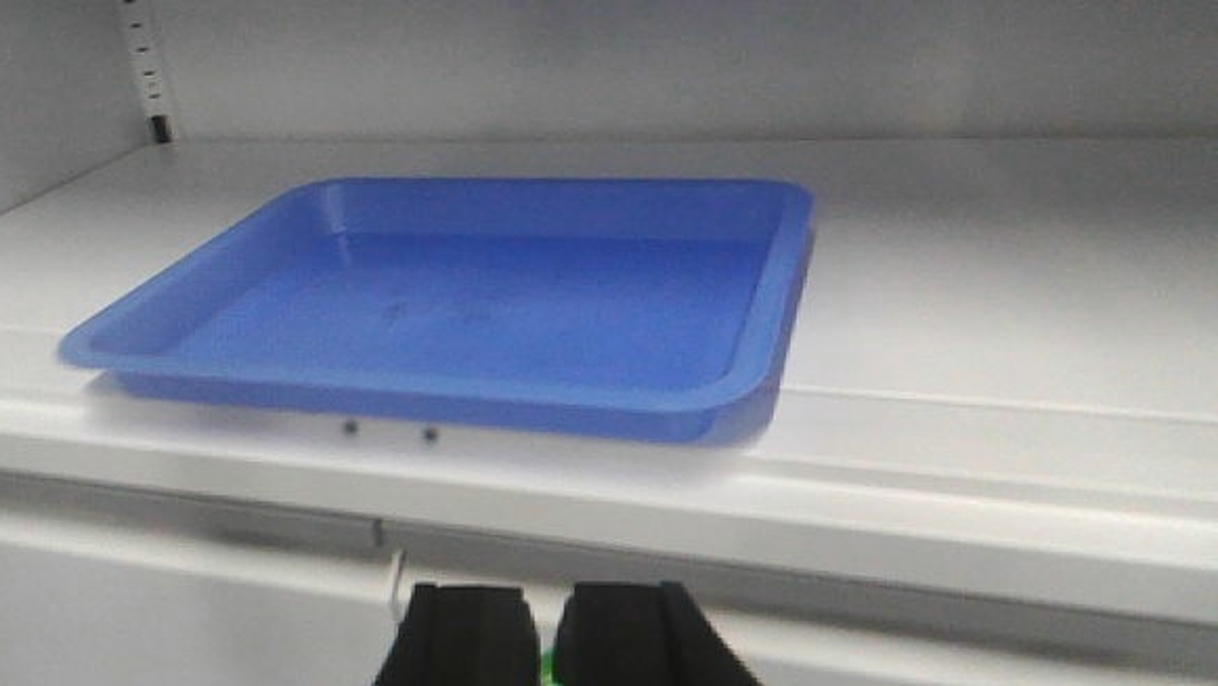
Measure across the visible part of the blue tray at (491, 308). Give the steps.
Actual size ≈ 33.2 cm
Edges: (112, 305), (793, 311)
Size in the image = √((793 - 112)² + (311 - 305)²) = 681 px
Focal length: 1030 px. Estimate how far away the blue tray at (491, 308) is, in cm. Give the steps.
Distance = focal length × actual size / size in the image = 1030 × 33.2 / 681 = 50.2 cm
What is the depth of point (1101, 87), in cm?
67.7
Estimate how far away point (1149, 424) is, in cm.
39.8
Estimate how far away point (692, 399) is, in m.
0.38
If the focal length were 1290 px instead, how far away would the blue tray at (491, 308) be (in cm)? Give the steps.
Distance = focal length × actual size / size in the image = 1290 × 33.2 / 681 = 62.9 cm
